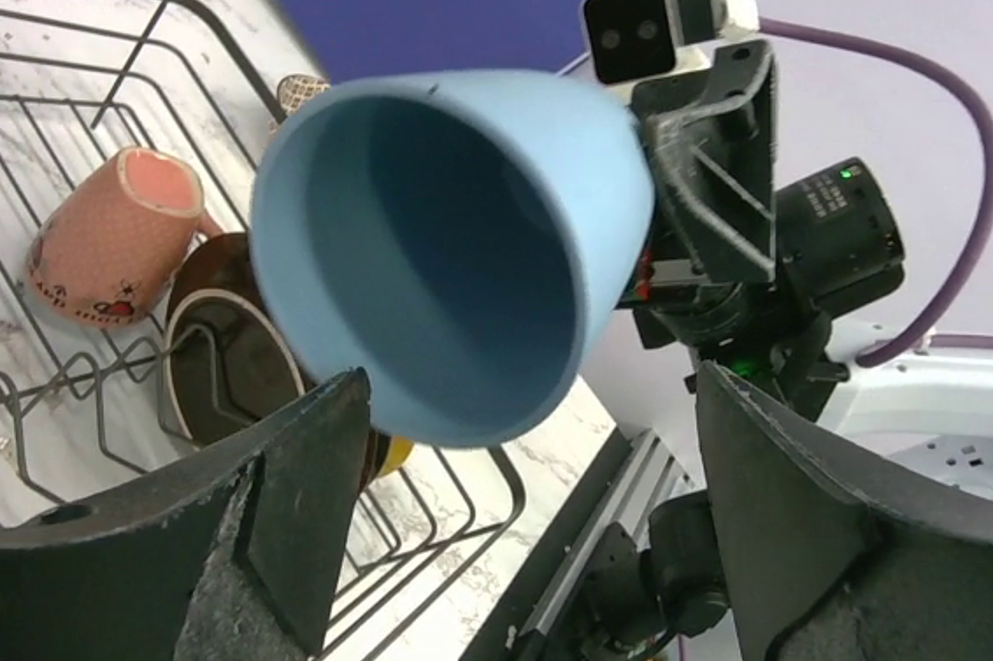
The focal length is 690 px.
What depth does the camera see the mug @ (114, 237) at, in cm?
33.8 cm

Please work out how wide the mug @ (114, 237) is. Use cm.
6.6 cm

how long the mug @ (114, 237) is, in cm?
10.3 cm

